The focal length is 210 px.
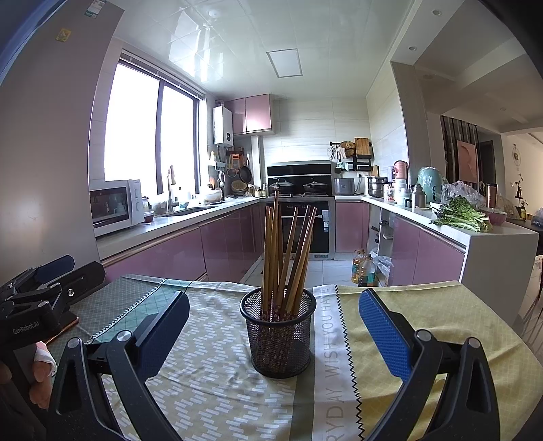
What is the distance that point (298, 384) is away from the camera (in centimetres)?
20.2

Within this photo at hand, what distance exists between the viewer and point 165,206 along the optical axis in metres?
1.554

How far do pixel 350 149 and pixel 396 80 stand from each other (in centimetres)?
137.3

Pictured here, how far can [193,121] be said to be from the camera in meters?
2.192

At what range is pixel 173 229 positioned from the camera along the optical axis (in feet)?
3.293

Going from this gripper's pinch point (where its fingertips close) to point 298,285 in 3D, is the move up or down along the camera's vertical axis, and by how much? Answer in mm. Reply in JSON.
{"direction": "down", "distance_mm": 28}

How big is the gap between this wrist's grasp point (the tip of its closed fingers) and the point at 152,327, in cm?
7.7

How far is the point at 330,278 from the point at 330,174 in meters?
1.434

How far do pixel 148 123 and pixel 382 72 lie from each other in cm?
249.1

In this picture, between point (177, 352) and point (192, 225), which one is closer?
point (177, 352)

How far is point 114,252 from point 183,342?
0.585m

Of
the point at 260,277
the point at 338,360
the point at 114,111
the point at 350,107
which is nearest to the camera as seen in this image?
the point at 338,360

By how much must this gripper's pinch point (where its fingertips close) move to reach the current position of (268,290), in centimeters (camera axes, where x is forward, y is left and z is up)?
(12.8, 0.5, -3.5)

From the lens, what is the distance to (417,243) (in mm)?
911

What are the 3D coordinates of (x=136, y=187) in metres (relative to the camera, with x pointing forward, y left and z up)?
(0.932, 0.730, 0.249)

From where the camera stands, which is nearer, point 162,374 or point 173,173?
point 162,374

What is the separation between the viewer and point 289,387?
0.199 meters

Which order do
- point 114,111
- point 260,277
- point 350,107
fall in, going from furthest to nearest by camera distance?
point 350,107 > point 260,277 > point 114,111

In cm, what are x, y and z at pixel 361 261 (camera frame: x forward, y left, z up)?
(183.2, -85.0, -25.6)

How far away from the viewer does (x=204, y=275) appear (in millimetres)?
1305

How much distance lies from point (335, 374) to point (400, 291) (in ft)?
0.858

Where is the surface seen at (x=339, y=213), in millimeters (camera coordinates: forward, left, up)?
(2415, -813, 242)

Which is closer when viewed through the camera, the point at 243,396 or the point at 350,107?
the point at 243,396

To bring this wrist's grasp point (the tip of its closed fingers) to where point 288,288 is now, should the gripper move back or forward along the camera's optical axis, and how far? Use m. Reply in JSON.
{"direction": "forward", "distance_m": 0.126}

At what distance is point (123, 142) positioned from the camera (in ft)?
4.024

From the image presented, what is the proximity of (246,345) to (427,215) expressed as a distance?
40.51 inches

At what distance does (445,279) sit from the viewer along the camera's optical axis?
602 millimetres
